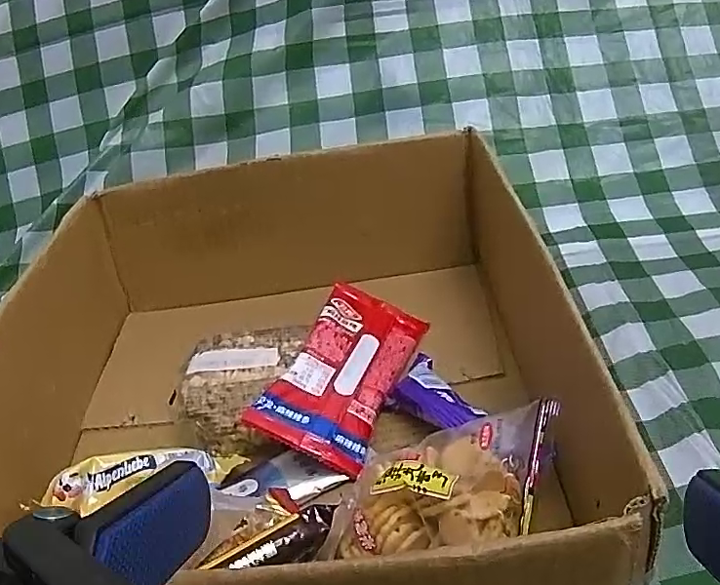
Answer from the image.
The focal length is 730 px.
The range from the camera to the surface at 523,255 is 350 millimeters.
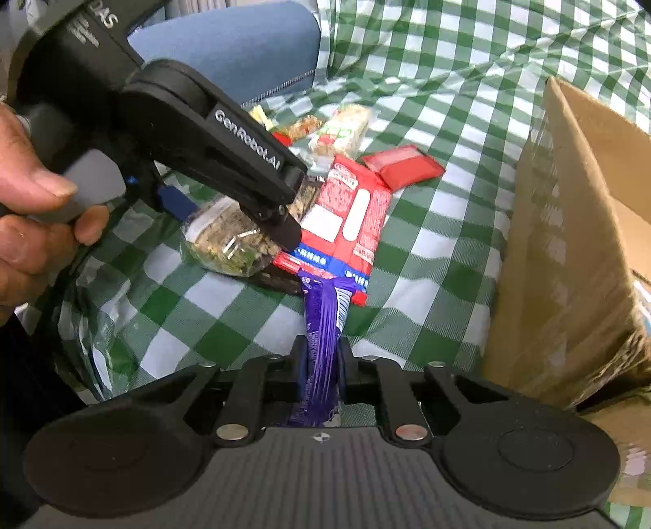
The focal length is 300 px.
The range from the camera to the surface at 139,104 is 77 millimeters.
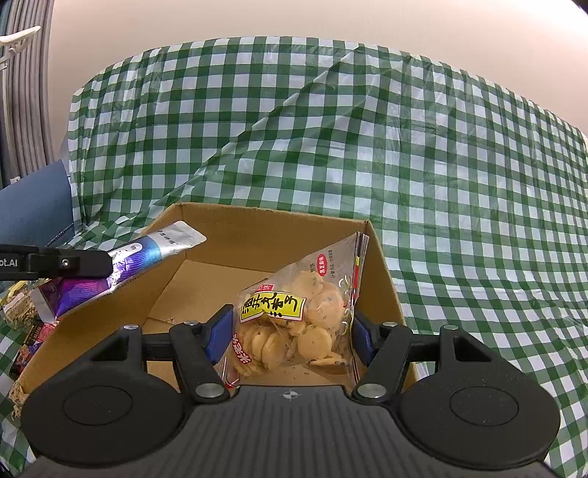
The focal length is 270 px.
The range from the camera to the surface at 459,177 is 526 millimeters.
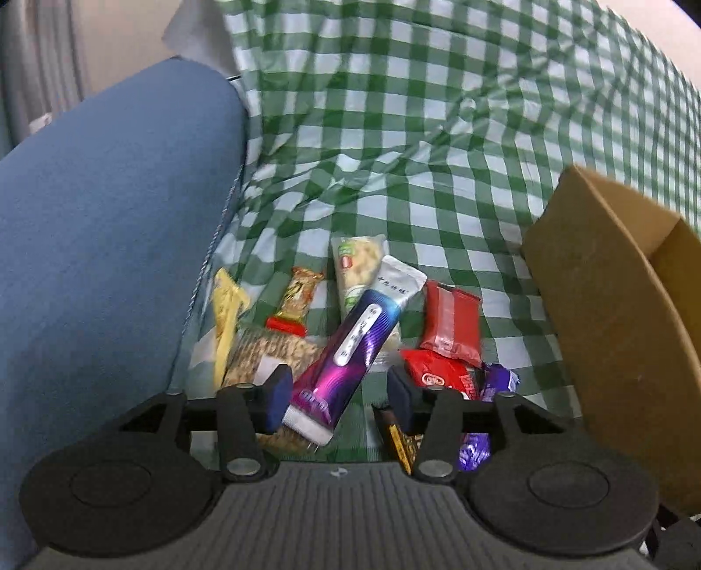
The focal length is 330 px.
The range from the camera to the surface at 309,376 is 198 millimeters.
